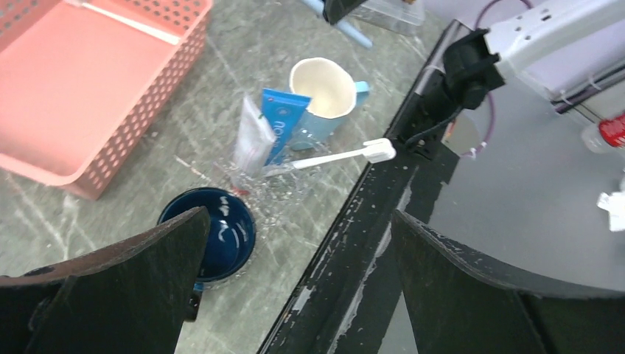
To end up at the white toothbrush seen at <378, 151>, should the dark blue mug seen at <231, 243> be nudged left or right?
A: left
B: right
-> B
do the fingertips undershoot the white toothbrush seen at <378, 151> when the gripper goes 10 cm forward?
A: Yes
B: No
-> A
Hey, is the blue toothpaste tube seen at <285, 105> off to the right of your fingertips?
A: No
B: Yes
-> A
